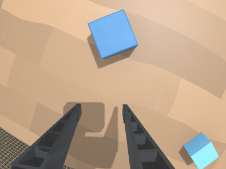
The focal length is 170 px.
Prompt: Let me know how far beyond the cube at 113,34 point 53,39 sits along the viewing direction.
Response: about 0.050 meters

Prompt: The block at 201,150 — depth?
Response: about 0.201 meters

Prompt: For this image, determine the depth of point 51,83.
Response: about 0.238 meters

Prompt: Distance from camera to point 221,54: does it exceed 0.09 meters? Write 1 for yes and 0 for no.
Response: 1

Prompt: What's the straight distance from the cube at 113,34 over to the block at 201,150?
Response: about 0.197 meters

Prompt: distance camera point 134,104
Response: about 0.234 meters

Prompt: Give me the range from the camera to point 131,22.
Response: about 0.217 meters

